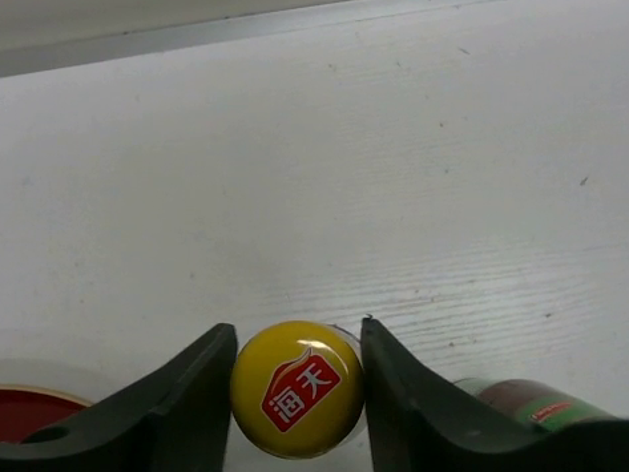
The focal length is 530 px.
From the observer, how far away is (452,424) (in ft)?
0.244

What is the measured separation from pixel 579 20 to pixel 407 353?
348mm

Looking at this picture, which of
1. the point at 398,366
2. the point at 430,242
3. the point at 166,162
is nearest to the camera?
the point at 398,366

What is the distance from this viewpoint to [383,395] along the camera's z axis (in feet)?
0.321

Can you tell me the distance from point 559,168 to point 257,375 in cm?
28.4

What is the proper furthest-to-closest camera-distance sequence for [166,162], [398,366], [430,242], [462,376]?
[166,162] → [430,242] → [462,376] → [398,366]

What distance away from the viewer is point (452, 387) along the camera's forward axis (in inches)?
3.65

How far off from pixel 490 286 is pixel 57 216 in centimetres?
27.9

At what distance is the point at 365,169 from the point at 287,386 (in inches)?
9.32

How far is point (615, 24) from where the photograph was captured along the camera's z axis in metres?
0.364

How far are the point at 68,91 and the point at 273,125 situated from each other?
0.146 metres

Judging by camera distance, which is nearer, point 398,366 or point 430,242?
point 398,366

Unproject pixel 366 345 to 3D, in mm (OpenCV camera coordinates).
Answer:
(13, 26, 125)

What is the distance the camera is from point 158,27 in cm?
38.9

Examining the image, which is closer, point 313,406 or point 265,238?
point 313,406

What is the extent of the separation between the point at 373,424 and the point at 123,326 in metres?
0.245

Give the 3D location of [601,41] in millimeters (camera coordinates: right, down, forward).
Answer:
(196, -132, 361)

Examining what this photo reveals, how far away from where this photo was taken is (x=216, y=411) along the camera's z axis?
0.116 metres

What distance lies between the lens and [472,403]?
0.085m

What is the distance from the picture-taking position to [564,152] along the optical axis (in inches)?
13.35

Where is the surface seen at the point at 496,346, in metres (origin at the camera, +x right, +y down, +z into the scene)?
(0.108, 0.066, 0.307)

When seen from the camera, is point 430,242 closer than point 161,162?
Yes

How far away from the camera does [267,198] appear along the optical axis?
1.109 feet
